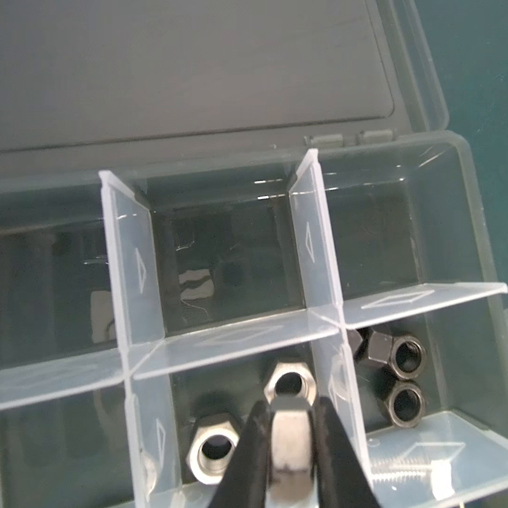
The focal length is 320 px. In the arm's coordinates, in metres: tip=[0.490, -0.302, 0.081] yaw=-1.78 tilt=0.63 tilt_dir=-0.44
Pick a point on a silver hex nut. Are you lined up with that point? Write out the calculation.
Silver hex nut: at (289, 440)
Spot straight below the gripper: (289, 424)
Error right in the picture: about -0.002 m
Error up in the picture: about 0.002 m
Picture right, in the arm's axes = (cos(yaw), sin(yaw)) = (cos(-1.78), sin(-1.78)) = (-0.208, -0.978)
Picture up, in the arm's axes = (-sin(yaw), cos(yaw)) = (0.978, -0.208)
Move = error right * picture right + error up * picture up = -0.002 * (-0.208, -0.978) + 0.002 * (0.978, -0.208) = (0.002, 0.002) m
New position = tip + move = (0.490, -0.302) + (0.002, 0.002) = (0.492, -0.300) m
Length of the move = sqrt(0.002^2 + 0.002^2) = 0.003 m
Lined up (within 0.02 m)? 0.003 < 0.02, so yes
